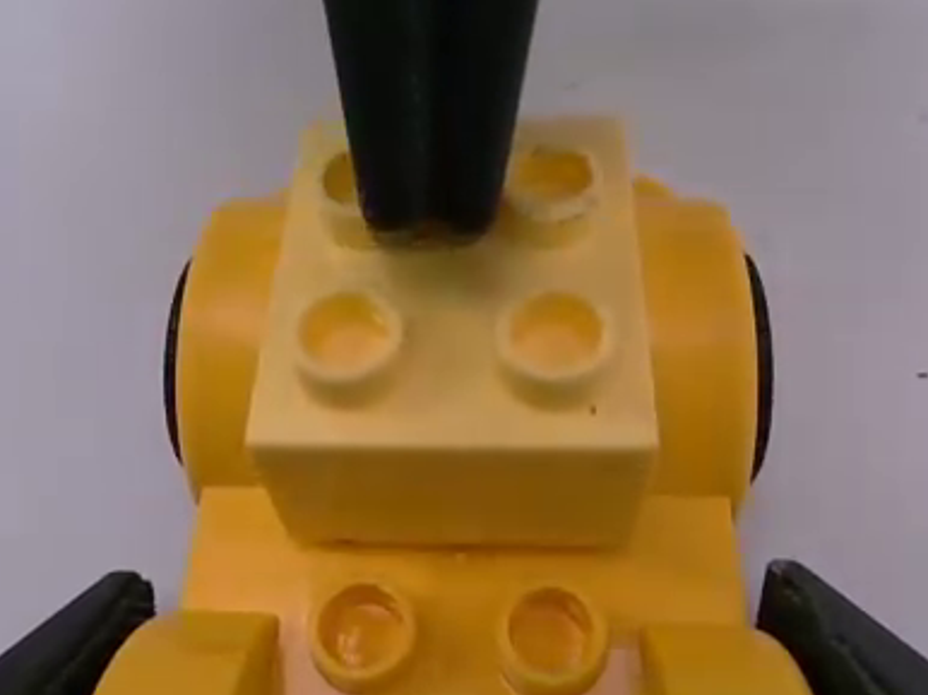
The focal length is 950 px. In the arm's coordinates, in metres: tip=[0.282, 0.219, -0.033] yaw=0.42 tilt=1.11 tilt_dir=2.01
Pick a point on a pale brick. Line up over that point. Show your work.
Pale brick: pixel (455, 453)
Going straight down, the gripper lands at: (452, 621)
Gap right in the image ≈ 0.001 m
Gap up in the image ≈ 0.002 m
Image right, in the arm's axes = (cos(yaw), sin(yaw)) = (cos(0.42), sin(0.42)) = (0.913, 0.408)
Image up, in the arm's axes = (-sin(yaw), cos(yaw)) = (-0.408, 0.913)
Move = gap right × image right + gap up × image up = 0.001 × (0.913, 0.408) + 0.002 × (-0.408, 0.913) = (0.000, 0.002) m
Goal = tip + move = (0.282, 0.219) + (0.000, 0.002) = (0.282, 0.221) m
Length of the move = √(0.000² + 0.002²) = 0.002 m
Lined up to begin with (within 0.02 m)? 0.002 < 0.02, so yes
